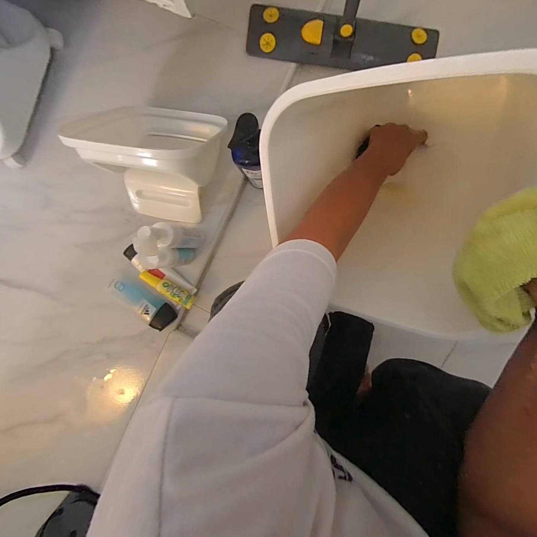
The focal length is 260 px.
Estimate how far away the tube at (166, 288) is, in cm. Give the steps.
Edge pixels: (140, 273), (192, 304)
Actual size ≈ 13.8 cm
Size in pixels = √((192 − 140)² + (304 − 273)²) = 61 px
Distance from the camera = focal length × actual size / size in pixels = 260 × 13.8 / 61 = 58.8 cm
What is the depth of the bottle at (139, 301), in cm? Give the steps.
Edge pixels: (116, 278), (165, 328)
Actual size ≈ 16.4 cm
Size in pixels = √((165 − 116)² + (328 − 278)²) = 70 px
Distance from the camera = focal length × actual size / size in pixels = 260 × 16.4 / 70 = 60.9 cm
